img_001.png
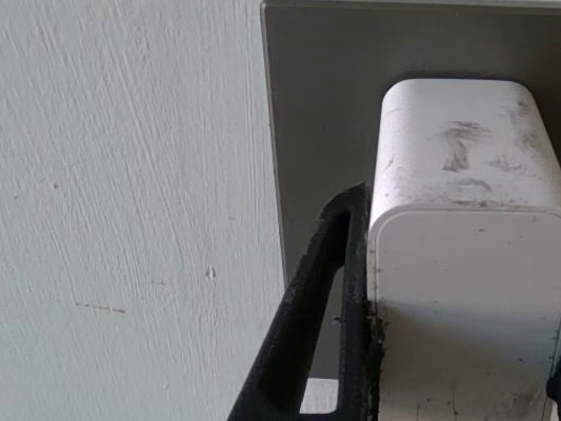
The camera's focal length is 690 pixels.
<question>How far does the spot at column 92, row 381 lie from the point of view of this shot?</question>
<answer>7.8 inches</answer>
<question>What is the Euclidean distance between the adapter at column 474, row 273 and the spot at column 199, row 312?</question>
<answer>3.9 inches</answer>
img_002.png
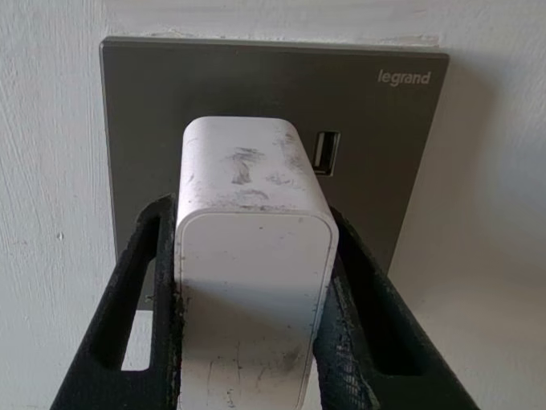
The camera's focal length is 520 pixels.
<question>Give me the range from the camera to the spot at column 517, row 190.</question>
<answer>7.1 inches</answer>
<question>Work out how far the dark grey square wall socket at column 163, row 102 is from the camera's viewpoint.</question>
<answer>5.6 inches</answer>
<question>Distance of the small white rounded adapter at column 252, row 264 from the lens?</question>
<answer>3.9 inches</answer>
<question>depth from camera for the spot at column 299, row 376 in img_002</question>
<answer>4.5 inches</answer>
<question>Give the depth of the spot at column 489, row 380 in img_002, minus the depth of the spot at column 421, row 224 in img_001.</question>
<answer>5.3 inches</answer>
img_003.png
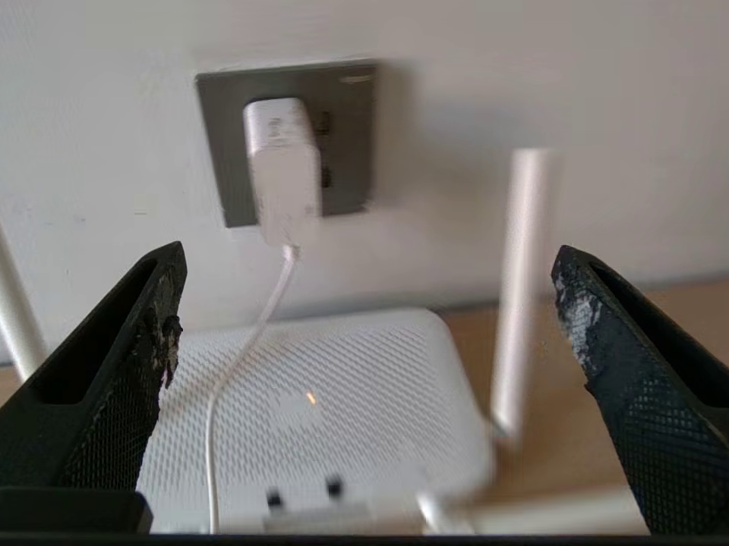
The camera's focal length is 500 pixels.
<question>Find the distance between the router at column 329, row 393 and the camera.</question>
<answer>11.3 inches</answer>
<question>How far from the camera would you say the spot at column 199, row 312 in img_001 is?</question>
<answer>7.1 inches</answer>
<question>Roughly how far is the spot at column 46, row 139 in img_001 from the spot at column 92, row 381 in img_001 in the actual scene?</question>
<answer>2.8 inches</answer>
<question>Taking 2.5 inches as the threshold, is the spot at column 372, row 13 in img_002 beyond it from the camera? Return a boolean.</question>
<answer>true</answer>
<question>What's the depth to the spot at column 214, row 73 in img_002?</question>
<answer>5.5 inches</answer>
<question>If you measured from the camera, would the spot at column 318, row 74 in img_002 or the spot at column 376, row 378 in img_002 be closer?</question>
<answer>the spot at column 376, row 378 in img_002</answer>
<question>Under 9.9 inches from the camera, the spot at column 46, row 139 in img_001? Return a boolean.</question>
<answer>true</answer>
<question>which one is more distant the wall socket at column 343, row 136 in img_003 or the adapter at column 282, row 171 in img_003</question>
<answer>the wall socket</answer>
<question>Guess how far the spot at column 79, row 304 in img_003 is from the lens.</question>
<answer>11.9 inches</answer>
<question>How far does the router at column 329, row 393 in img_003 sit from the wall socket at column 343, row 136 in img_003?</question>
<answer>5.7 inches</answer>
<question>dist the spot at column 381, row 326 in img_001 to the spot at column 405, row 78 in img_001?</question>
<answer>2.1 inches</answer>
